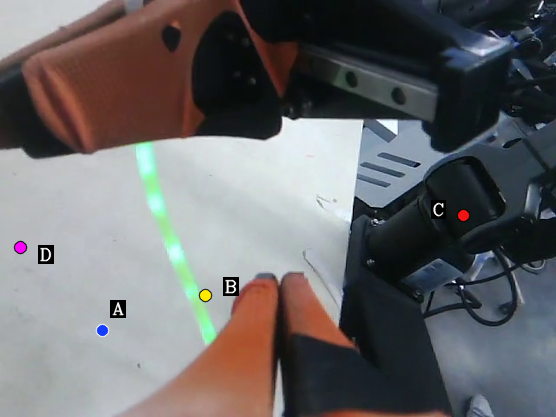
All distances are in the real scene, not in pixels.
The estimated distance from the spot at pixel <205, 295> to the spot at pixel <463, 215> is 24 centimetres.
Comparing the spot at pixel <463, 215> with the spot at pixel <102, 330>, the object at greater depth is the spot at pixel <463, 215>.
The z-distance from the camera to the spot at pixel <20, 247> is 31 centimetres.
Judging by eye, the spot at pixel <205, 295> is 36 centimetres from the camera.
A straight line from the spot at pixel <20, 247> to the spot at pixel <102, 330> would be 8 centimetres long.
